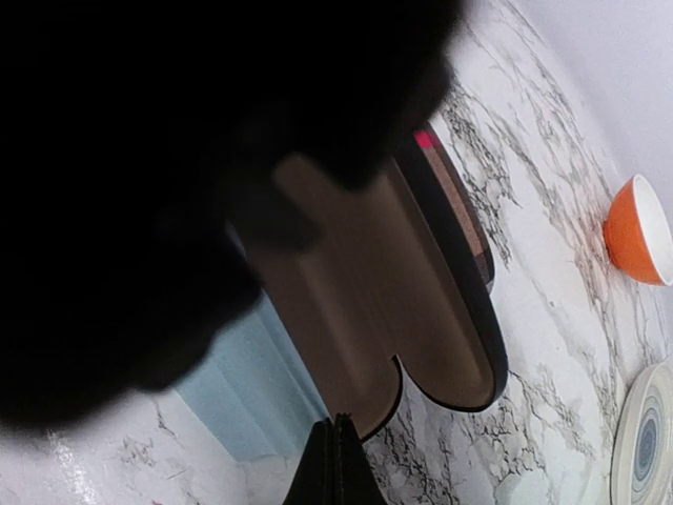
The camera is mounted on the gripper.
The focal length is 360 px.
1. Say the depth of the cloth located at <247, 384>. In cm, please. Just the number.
13.6
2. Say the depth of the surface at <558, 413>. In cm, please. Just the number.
21.1
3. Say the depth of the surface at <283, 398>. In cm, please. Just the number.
13.7
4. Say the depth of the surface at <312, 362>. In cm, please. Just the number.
15.0
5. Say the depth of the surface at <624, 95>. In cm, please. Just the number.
35.1
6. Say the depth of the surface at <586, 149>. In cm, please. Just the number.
34.3
